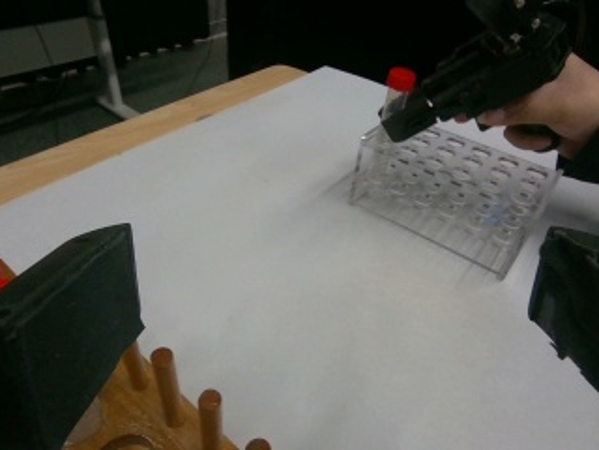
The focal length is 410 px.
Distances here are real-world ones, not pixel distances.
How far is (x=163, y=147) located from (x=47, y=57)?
1.45 meters

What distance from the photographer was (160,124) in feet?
1.76

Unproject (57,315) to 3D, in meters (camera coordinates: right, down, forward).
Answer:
(-0.038, 0.014, 0.063)

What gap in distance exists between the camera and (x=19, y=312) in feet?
0.19

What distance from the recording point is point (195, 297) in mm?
301

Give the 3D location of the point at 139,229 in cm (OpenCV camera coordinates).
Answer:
(-14.0, 0.4, 35.3)

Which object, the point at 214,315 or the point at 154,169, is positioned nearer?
the point at 214,315

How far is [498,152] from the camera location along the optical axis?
36.3cm

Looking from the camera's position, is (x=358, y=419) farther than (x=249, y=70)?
No

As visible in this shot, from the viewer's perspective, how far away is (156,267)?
321 mm

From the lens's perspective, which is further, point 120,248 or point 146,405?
point 146,405

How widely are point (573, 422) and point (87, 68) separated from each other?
243.2 centimetres

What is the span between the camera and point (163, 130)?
0.53 metres

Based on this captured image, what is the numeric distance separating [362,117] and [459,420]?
0.41m

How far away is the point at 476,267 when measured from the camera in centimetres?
35.0

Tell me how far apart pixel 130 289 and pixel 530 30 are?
316 mm

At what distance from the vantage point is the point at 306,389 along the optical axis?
25.4 centimetres

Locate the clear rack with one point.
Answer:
(450, 192)
